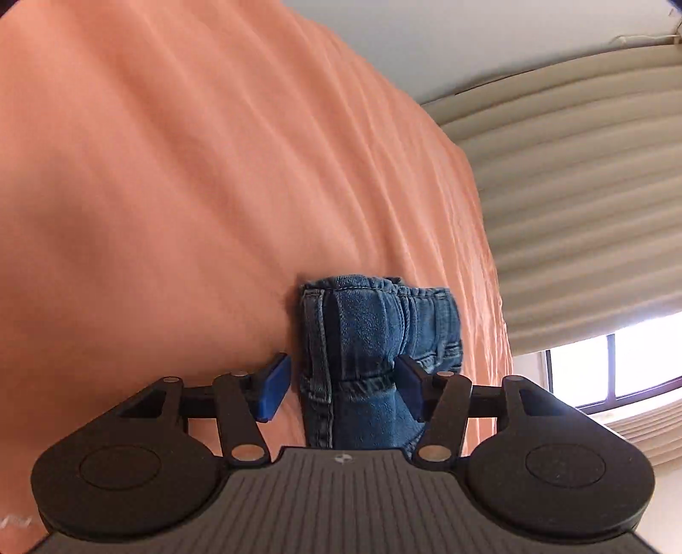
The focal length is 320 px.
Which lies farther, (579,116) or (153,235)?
(579,116)

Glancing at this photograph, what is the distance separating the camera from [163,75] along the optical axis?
0.09 meters

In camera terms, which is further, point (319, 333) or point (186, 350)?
point (319, 333)

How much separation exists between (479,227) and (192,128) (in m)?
0.63

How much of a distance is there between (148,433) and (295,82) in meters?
0.18

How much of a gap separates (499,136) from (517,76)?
344 mm

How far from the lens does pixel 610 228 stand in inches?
43.52

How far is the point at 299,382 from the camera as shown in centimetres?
14.9

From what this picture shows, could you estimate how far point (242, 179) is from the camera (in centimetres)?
11.5

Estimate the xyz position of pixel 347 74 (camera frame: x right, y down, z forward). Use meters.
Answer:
(0.005, -0.166, 0.214)

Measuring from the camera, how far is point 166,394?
81 millimetres

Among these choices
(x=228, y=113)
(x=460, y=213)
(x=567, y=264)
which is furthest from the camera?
(x=567, y=264)

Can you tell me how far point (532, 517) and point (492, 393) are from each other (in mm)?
55

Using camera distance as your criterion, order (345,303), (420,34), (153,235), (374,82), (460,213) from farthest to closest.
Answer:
(420,34) > (460,213) > (374,82) > (345,303) > (153,235)

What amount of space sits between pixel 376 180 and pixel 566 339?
162.2 centimetres

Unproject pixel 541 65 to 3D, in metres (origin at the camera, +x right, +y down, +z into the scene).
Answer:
(0.997, -1.082, 1.061)

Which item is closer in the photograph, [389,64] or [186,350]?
[186,350]

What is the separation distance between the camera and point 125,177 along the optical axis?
7.8cm

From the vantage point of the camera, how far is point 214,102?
10.6 cm

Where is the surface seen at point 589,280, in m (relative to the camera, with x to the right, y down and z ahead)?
(1.213, -0.020, 1.210)

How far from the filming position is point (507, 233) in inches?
54.42

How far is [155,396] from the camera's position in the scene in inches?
3.20

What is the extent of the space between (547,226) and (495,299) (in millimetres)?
941
